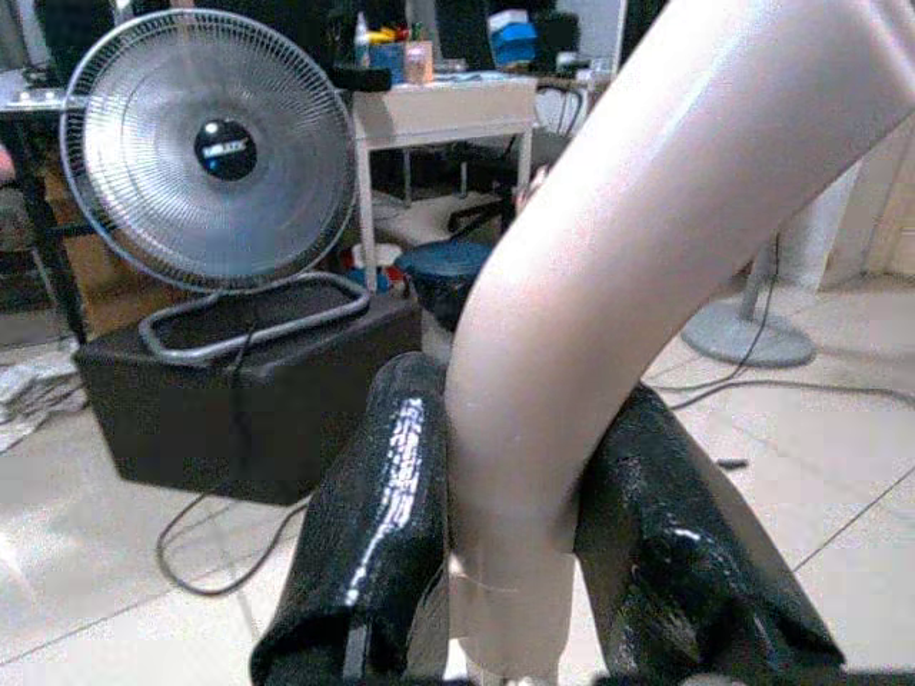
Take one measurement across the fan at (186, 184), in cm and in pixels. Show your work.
True size ≈ 41.6 cm
Edge pixels: (87, 217), (351, 132)
Apparent size = √((351 - 87)² + (217 - 132)²) = 277 px
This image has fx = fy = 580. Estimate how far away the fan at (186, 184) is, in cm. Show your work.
Distance from the camera = focal length · true size / apparent size = 580 · 41.6 / 277 = 87.1 cm
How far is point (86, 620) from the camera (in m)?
0.831
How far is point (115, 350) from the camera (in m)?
0.931
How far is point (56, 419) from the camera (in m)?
1.208
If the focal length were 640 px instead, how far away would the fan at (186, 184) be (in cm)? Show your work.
Distance from the camera = focal length · true size / apparent size = 640 · 41.6 / 277 = 96.1 cm
